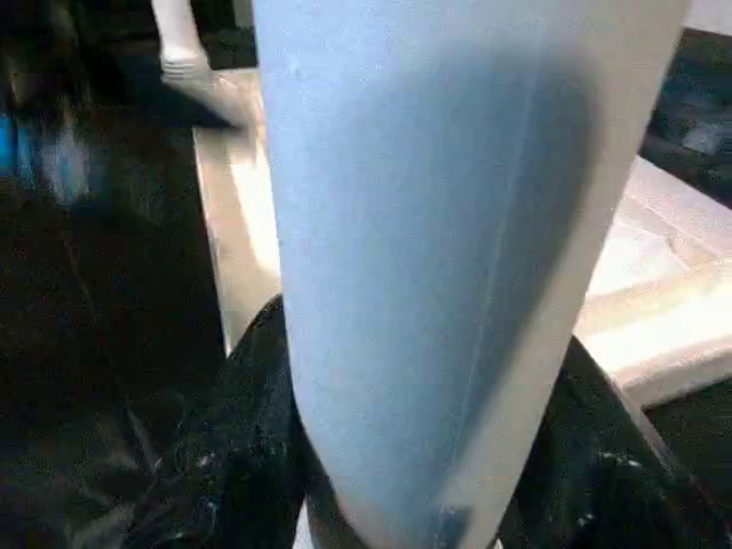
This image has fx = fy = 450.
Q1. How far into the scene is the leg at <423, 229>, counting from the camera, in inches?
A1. about 1.8 in

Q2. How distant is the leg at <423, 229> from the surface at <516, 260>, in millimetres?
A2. about 11 mm

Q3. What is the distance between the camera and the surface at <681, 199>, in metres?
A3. about 0.359 m

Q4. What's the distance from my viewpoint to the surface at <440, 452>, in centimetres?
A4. about 6.3 cm

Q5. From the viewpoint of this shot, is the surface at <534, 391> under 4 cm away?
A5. nope

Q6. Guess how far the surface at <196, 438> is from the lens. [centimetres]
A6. about 6.1 cm

